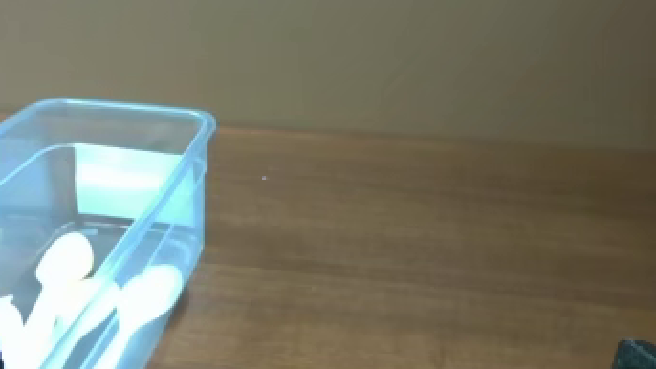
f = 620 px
[request] Need the closer of the spot at pixel (498, 230) and the spot at pixel (205, 64) to the camera.
(1) the spot at pixel (498, 230) (2) the spot at pixel (205, 64)
[reply] 1
[request] Give the depth of the spot at pixel (547, 85) relative to the camera.
(1) 36 cm (2) 60 cm
[reply] 2
[request] Less than 32 cm between the lens and the spot at pixel (25, 94)?
(1) No (2) Yes
[reply] 1
[request] Give me the range from the camera to the spot at pixel (410, 178).
(1) 56 cm (2) 96 cm (3) 33 cm (4) 165 cm
[reply] 1
[request] The spot at pixel (48, 88) — depth?
(1) 128 cm (2) 31 cm (3) 15 cm (4) 63 cm
[reply] 4
[request] Camera distance of the spot at pixel (222, 104)?
(1) 94 cm (2) 29 cm (3) 63 cm (4) 43 cm
[reply] 3
[request] Let me check the distance from the spot at pixel (205, 64) to the spot at pixel (410, 178).
(1) 13 cm (2) 23 cm
[reply] 2
[request] How far off is the spot at pixel (48, 88) from the spot at pixel (25, 94)?
(1) 1 cm (2) 3 cm
[reply] 2
